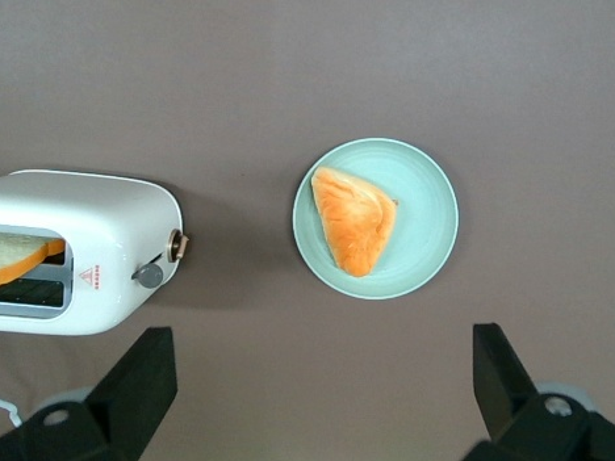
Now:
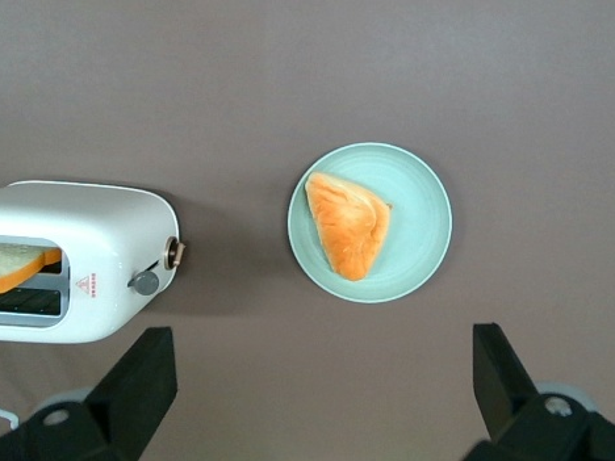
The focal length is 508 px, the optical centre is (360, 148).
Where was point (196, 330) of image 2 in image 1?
[199, 324]
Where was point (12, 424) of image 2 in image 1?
[11, 416]
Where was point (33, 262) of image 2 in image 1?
[36, 252]
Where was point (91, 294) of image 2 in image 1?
[94, 286]
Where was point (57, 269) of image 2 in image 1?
[60, 260]
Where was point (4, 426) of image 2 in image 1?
[4, 419]
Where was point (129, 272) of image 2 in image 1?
[133, 264]
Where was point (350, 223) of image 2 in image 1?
[356, 219]
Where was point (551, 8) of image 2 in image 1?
[563, 6]
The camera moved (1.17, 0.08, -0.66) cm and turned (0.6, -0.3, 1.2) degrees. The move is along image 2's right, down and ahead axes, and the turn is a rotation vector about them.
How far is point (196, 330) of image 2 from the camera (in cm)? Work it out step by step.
In image 1: (199, 324)
Lens distortion: small
Without the rotation = (199, 324) rotated by (-0.6, 0.3, -1.2) degrees = (205, 333)
Disparity in x = 205 − 196 = 9 px, too small to triangulate
Depth ≈ 65.3 cm
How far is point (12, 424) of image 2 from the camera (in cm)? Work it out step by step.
In image 1: (11, 416)
Lens distortion: small
Without the rotation = (11, 416) rotated by (-0.6, 0.3, -1.2) degrees = (19, 429)
Disparity in x = 19 − 12 = 7 px, too small to triangulate
Depth ≈ 62.8 cm
